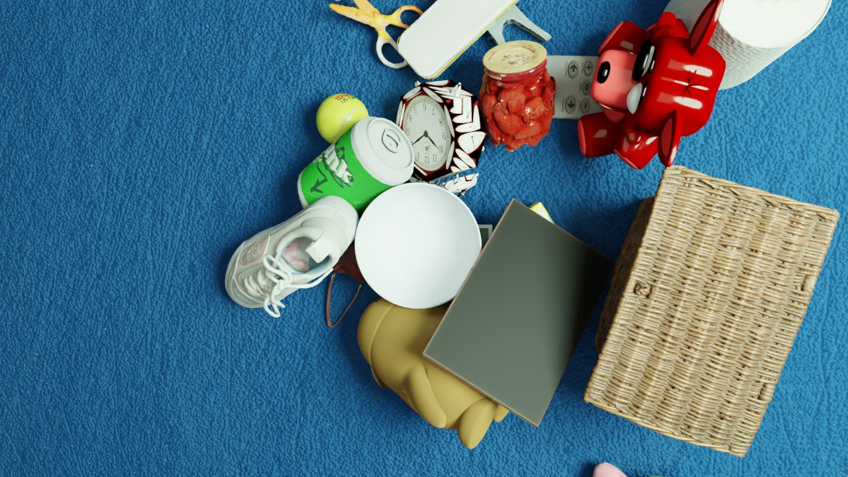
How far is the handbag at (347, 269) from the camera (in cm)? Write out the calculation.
Opposite edges: (354, 251), (326, 323)
Real span ≈ 10.1 cm
Span in the image = √((354 - 326)² + (323 - 251)²) = 77 px
Focal length ≈ 610 px
Depth = focal length × real span / span in the image = 610 × 10.1 / 77 = 80.0 cm
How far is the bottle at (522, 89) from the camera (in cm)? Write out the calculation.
Opposite edges: (515, 40), (515, 150)
Real span ≈ 12.6 cm
Span in the image = 150 - 40 = 110 px
Depth = focal length × real span / span in the image = 610 × 12.6 / 110 = 69.9 cm
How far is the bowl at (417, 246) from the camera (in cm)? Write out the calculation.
Opposite edges: (354, 245), (482, 245)
Real span ≈ 15.2 cm
Span in the image = 482 - 354 = 128 px
Depth = focal length × real span / span in the image = 610 × 15.2 / 128 = 72.4 cm
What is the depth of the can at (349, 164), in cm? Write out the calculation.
Opposite edges: (304, 208), (398, 126)
Real span ≈ 14.9 cm
Span in the image = √((398 - 304)² + (208 - 126)²) = 125 px
Depth = focal length × real span / span in the image = 610 × 14.9 / 125 = 72.7 cm
